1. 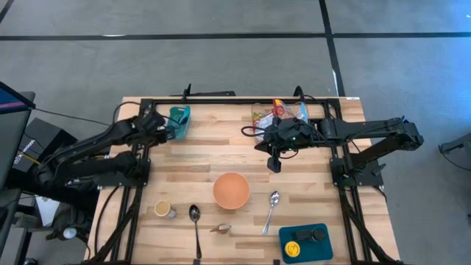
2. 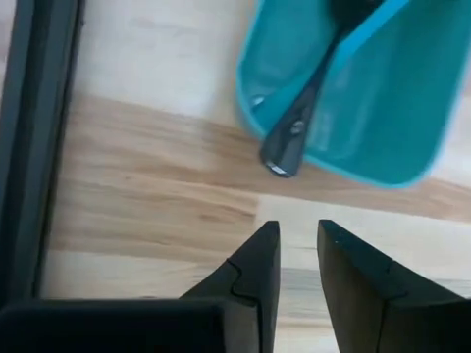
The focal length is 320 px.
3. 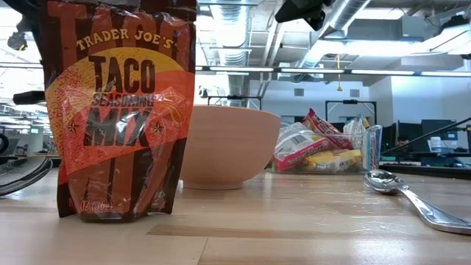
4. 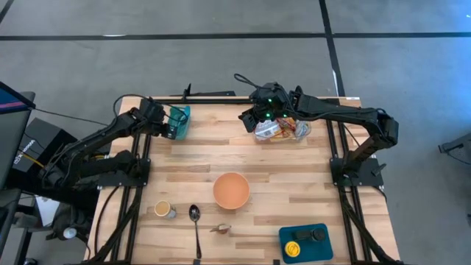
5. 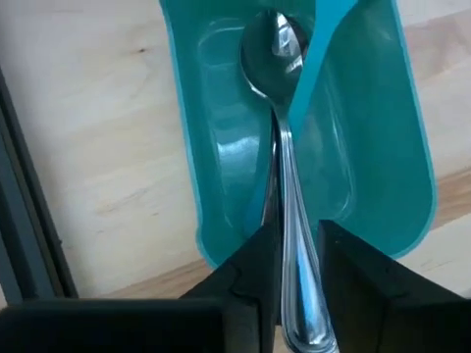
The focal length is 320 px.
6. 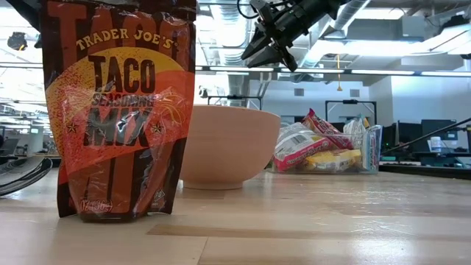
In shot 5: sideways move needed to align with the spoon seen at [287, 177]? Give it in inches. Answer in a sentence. Lining my fingers up with the spoon seen at [287, 177] takes a sideways move of 0.2 inches left.
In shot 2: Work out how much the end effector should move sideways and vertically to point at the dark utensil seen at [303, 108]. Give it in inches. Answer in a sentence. Depth aside, aligning with the dark utensil seen at [303, 108] needs a move of 0.1 inches right and 1.5 inches up.
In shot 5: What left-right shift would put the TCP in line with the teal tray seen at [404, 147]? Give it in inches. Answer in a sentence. Taken left-right from the claw, the teal tray seen at [404, 147] is located 2.0 inches right.
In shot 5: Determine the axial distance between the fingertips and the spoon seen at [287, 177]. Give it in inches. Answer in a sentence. Ignoring sideways offset, the spoon seen at [287, 177] is ahead of the fingertips along the gripper's pointing direction by 1.2 inches.
